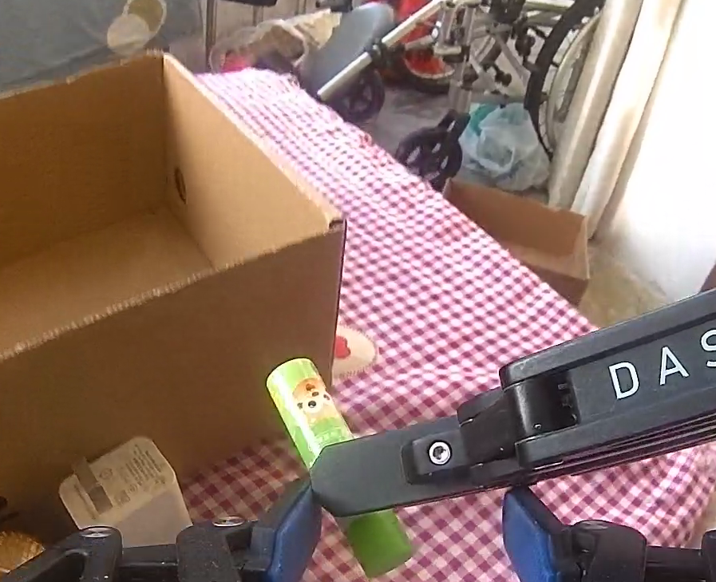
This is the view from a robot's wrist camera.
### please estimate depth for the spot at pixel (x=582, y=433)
Roughly 8.9 cm from the viewpoint.

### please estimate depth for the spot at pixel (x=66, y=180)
Roughly 34.3 cm from the viewpoint.

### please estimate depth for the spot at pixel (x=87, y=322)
Roughly 16.9 cm from the viewpoint.

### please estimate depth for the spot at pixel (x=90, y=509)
Roughly 19.0 cm from the viewpoint.

